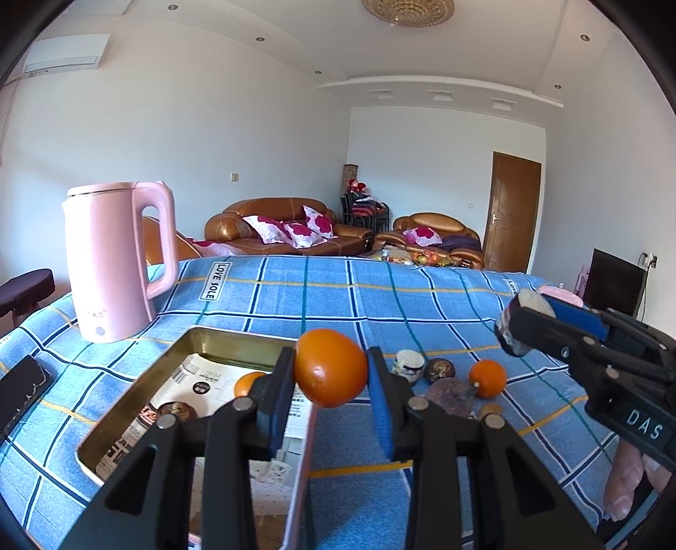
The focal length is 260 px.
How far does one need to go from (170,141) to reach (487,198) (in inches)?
171.37

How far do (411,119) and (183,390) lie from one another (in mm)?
4831

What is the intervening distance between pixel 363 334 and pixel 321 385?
25.6cm

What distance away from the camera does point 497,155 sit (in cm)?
314.2

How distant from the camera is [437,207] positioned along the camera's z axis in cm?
386.8

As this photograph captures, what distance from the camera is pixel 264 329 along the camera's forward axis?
341 millimetres

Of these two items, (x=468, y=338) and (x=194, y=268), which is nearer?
(x=468, y=338)

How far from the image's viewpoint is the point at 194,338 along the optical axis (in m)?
0.255

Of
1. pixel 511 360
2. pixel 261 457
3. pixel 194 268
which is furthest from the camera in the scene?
pixel 194 268

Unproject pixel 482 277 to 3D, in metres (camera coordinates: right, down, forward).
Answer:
(0.333, -0.026, 0.496)

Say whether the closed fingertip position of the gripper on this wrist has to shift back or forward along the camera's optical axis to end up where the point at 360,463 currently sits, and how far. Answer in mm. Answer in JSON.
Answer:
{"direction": "forward", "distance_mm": 37}

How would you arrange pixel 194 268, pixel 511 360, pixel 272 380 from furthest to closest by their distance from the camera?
1. pixel 194 268
2. pixel 511 360
3. pixel 272 380

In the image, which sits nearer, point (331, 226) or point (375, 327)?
point (375, 327)

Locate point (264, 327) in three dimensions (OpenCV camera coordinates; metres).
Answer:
(-0.091, 0.052, 0.345)

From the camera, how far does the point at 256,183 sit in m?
2.780

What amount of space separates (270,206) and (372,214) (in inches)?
68.49

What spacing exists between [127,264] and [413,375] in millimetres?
384

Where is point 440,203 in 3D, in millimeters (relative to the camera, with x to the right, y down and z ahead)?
(1816, -1418, 3821)

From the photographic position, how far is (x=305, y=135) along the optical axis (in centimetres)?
326.0

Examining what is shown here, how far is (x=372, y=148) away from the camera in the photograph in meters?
4.105

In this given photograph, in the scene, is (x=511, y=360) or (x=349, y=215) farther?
(x=349, y=215)

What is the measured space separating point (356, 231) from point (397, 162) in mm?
1638

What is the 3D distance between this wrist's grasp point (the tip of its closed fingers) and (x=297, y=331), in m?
0.221

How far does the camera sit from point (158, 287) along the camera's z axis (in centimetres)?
32.0

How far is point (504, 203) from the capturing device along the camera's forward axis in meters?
3.331

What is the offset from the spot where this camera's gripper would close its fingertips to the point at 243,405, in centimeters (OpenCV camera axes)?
(-2.8, 0.3, -5.6)

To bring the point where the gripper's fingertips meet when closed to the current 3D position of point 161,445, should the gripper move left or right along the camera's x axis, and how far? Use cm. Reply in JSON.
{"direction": "left", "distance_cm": 4.8}
